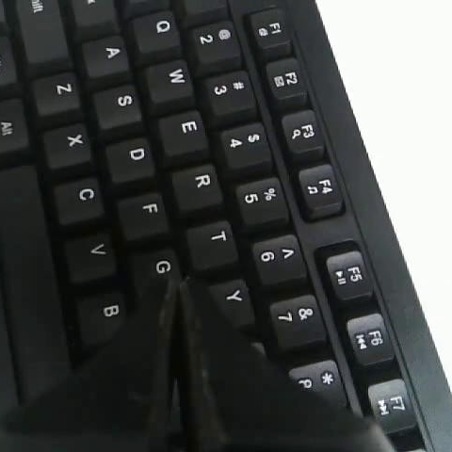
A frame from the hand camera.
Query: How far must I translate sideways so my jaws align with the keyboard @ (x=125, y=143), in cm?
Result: left 1.6
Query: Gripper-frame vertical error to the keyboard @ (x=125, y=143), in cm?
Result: up 4.0
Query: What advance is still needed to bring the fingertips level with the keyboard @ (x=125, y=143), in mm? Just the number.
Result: 49
